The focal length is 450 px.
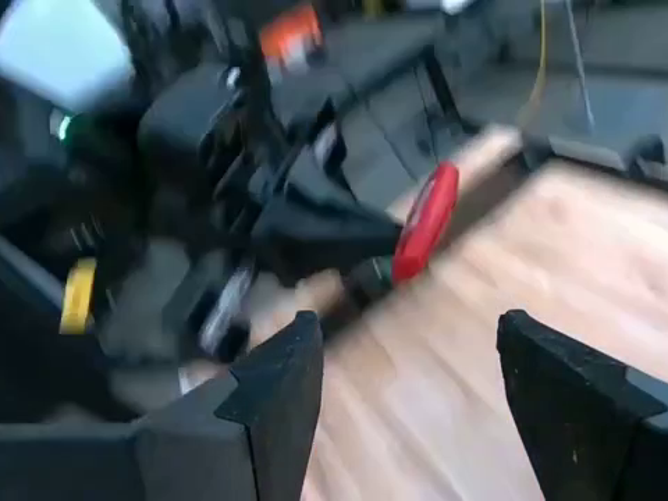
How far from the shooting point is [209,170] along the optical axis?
9.23 inches

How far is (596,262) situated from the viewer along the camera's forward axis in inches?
21.48

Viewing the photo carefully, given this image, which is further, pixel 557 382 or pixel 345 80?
pixel 345 80

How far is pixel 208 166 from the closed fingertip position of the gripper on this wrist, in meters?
0.161

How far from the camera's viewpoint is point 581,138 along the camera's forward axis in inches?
76.69

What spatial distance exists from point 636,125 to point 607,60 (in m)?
0.693

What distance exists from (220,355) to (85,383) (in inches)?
16.91

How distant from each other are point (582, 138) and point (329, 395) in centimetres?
187.3

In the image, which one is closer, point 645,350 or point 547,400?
point 547,400

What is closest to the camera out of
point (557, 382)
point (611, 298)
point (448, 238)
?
point (557, 382)

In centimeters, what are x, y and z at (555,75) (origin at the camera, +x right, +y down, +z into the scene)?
(124.7, -98.1, 242.5)

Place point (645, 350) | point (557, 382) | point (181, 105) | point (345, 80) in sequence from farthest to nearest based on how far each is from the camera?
point (345, 80) > point (645, 350) > point (181, 105) > point (557, 382)

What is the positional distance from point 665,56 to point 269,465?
2743mm

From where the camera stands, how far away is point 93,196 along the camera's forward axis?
0.812ft

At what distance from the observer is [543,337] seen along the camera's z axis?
0.084 meters

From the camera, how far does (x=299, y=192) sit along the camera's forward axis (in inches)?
10.19

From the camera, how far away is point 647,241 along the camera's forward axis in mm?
526

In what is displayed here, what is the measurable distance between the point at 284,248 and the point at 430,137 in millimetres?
2457

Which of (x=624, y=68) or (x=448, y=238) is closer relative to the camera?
(x=448, y=238)

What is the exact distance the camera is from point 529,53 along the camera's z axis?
9.114 ft

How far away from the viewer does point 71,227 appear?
254 millimetres

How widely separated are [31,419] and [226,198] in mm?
472

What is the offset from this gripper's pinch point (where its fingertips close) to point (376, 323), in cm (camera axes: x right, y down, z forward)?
(4.6, 9.1, 57.0)

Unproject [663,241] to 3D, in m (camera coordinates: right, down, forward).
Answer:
(0.402, -0.011, 0.516)

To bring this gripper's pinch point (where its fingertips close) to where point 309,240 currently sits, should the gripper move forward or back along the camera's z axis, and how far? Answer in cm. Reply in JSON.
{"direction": "forward", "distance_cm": 13.9}

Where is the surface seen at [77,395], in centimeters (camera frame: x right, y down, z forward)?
(-31.1, 17.7, 57.0)

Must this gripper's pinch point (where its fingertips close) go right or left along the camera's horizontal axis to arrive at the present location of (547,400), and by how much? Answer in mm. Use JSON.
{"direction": "right", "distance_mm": 19}
